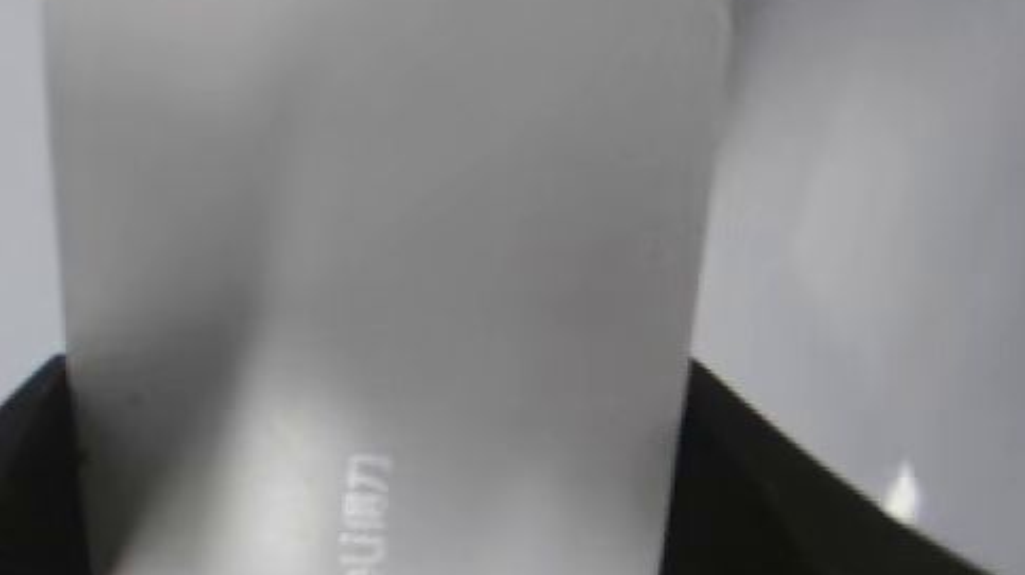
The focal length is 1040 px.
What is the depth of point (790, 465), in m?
0.091
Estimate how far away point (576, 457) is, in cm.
9.8
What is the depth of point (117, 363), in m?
0.097
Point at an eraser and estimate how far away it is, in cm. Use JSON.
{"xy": [383, 200], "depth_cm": 9.0}
